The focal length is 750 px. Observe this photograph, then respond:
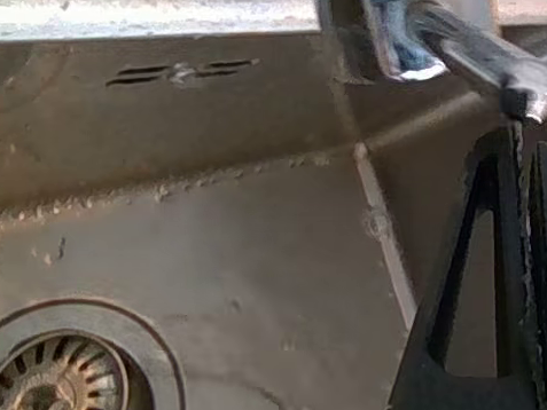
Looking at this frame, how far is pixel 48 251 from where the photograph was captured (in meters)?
0.417

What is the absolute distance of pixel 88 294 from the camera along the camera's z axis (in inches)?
16.62

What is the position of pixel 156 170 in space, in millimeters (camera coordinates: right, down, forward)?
(-60, -19, 427)

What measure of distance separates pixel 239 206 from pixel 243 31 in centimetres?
23.7

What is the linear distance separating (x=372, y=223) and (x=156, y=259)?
6.88 inches

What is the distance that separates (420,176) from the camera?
21.14 inches

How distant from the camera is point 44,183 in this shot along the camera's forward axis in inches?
15.01

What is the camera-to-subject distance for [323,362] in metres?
0.498

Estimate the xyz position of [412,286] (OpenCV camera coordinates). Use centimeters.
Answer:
(10.5, 6.2, 55.4)

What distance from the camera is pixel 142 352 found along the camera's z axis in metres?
0.432

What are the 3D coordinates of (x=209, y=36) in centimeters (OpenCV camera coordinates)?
(-2.0, -5.6, 25.6)

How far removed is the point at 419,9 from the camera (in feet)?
0.688

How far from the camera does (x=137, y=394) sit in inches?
16.67

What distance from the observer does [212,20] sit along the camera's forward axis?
0.828ft
